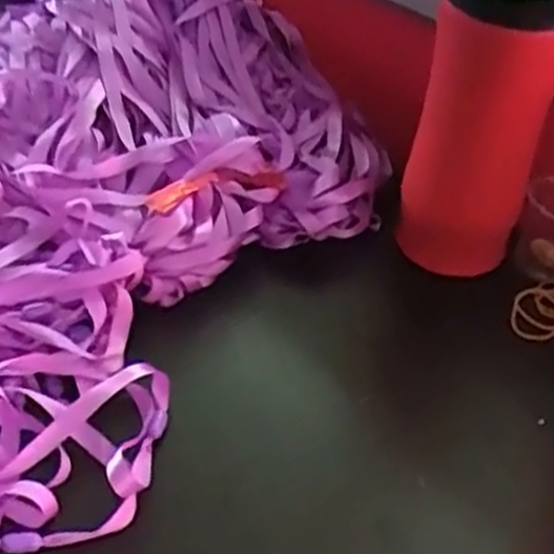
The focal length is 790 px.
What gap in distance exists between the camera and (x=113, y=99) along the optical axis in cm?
53.4

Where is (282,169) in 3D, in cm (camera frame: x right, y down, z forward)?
(0.3, -6.9, 51.0)

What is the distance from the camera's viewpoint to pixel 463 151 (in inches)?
17.73

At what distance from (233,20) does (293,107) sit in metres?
0.099

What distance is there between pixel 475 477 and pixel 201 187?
0.745 ft

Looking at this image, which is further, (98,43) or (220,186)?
(98,43)

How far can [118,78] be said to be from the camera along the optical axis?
53.8 centimetres

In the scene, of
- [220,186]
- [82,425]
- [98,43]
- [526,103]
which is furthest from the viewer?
[98,43]

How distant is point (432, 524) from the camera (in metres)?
0.413

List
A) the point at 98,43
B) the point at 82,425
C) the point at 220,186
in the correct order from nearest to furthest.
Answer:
1. the point at 82,425
2. the point at 220,186
3. the point at 98,43

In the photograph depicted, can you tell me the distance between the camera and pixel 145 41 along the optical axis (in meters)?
0.570

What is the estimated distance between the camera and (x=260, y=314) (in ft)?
1.656

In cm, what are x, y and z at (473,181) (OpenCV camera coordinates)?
(11.5, -5.6, 46.3)

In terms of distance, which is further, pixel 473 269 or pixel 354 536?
pixel 473 269

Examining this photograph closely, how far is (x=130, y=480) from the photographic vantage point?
0.367 meters

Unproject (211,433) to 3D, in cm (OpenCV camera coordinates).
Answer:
(-3.5, 8.4, 43.5)

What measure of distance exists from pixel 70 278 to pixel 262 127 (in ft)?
0.575

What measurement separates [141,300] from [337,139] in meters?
0.184

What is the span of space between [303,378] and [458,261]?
4.82 inches

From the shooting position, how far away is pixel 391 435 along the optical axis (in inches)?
17.83

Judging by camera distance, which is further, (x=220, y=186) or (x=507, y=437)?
(x=220, y=186)

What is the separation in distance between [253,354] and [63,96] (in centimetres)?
21.6

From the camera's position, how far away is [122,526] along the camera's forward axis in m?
0.369
